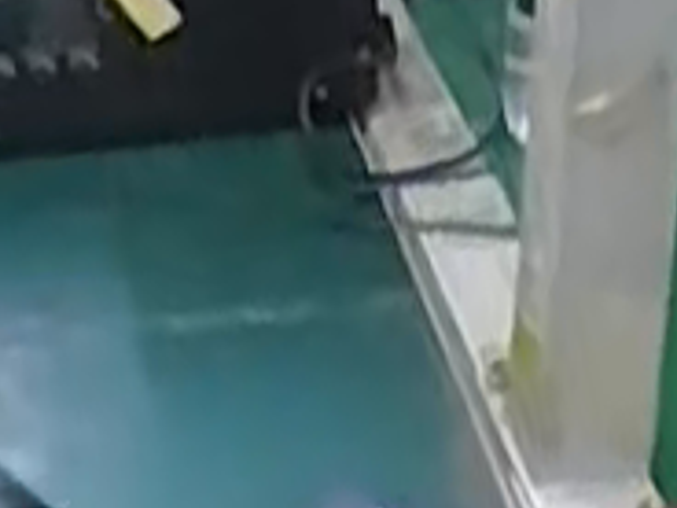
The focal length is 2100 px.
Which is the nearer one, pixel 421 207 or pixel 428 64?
pixel 421 207

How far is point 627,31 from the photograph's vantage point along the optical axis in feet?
1.815

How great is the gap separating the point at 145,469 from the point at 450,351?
0.109m

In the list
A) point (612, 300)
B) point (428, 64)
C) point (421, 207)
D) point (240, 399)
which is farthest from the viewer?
point (428, 64)

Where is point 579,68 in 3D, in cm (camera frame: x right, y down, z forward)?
(6.5, -5.0, 56.3)

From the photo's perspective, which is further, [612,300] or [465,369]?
[465,369]

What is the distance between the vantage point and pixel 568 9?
1.832 ft

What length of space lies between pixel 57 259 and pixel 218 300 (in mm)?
58

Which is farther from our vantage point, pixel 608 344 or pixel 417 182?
pixel 417 182

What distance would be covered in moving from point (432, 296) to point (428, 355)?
0.042 m

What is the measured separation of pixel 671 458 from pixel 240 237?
7.00 inches

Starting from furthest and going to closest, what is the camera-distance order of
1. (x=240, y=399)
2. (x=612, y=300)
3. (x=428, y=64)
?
(x=428, y=64)
(x=240, y=399)
(x=612, y=300)

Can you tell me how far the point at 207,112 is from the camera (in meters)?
0.875

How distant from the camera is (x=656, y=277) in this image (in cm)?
61.3

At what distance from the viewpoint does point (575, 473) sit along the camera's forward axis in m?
0.640

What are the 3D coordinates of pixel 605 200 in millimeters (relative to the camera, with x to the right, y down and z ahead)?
(75, -15, 587)

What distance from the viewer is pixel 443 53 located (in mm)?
876

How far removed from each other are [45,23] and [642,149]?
313 millimetres

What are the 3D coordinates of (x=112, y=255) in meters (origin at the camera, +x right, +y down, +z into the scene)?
(-0.078, 0.001, 0.733)

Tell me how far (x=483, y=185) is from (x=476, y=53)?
0.265ft

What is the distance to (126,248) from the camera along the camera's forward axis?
28.95 inches

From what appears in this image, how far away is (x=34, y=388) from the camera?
70.0cm

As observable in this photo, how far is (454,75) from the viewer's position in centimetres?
85.2
